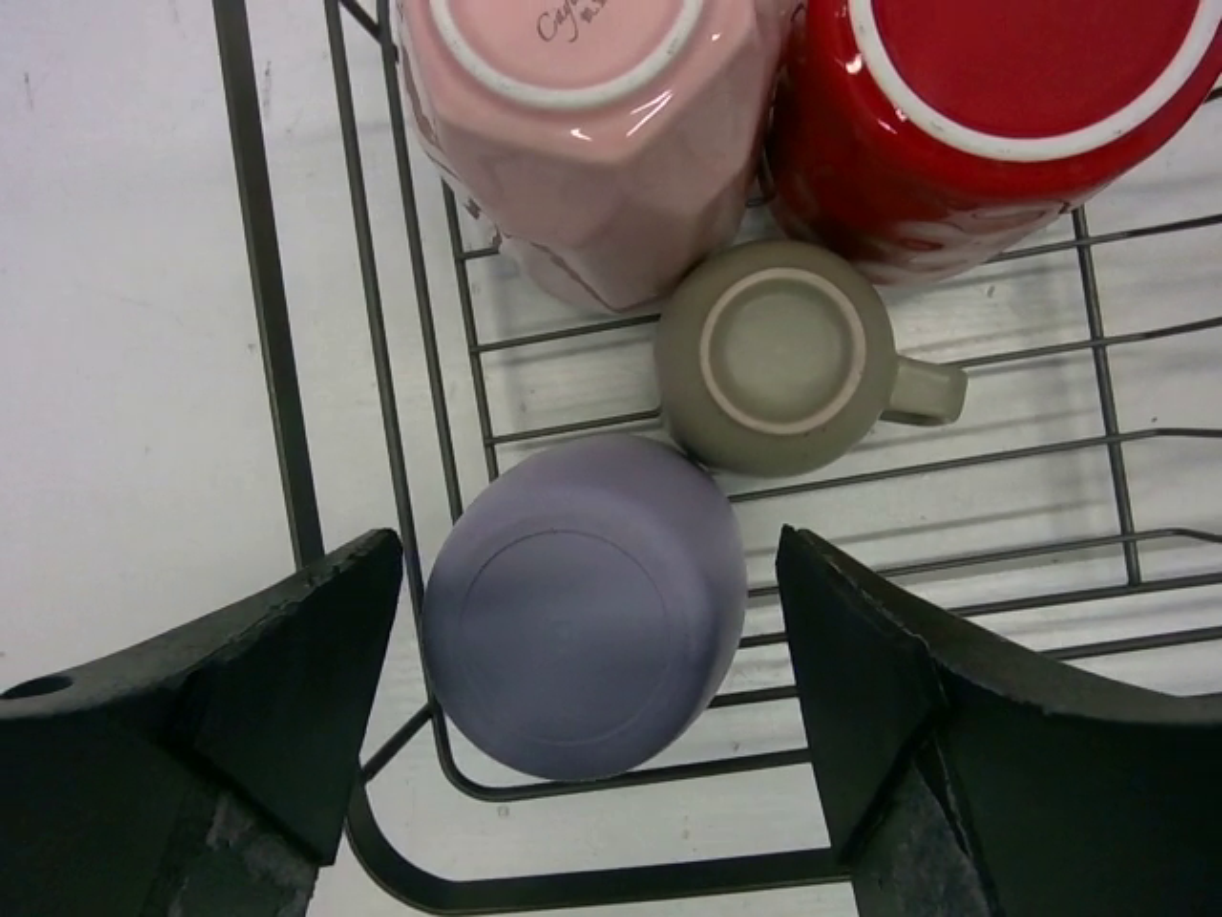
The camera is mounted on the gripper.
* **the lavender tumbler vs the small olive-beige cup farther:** small olive-beige cup
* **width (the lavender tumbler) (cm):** 6
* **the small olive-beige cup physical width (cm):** 6
